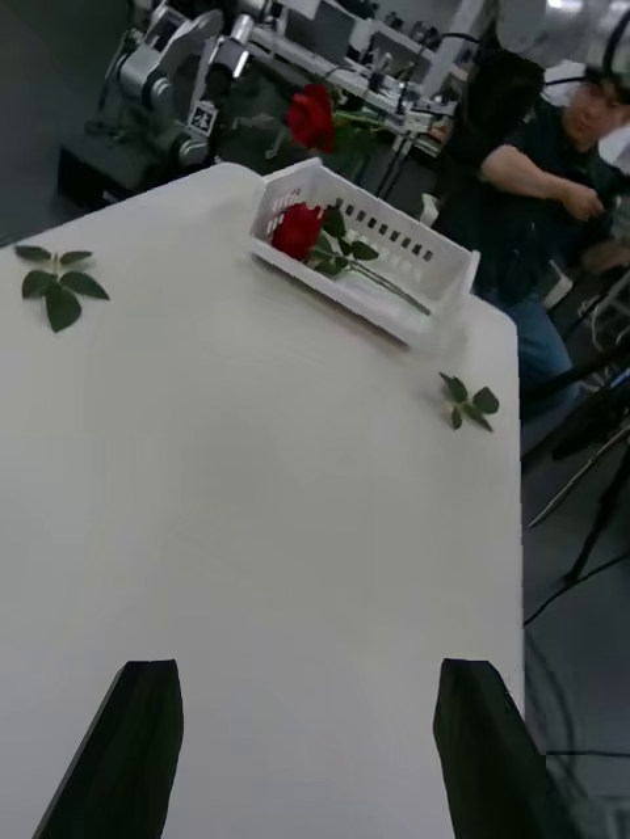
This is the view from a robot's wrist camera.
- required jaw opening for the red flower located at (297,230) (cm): 6.2
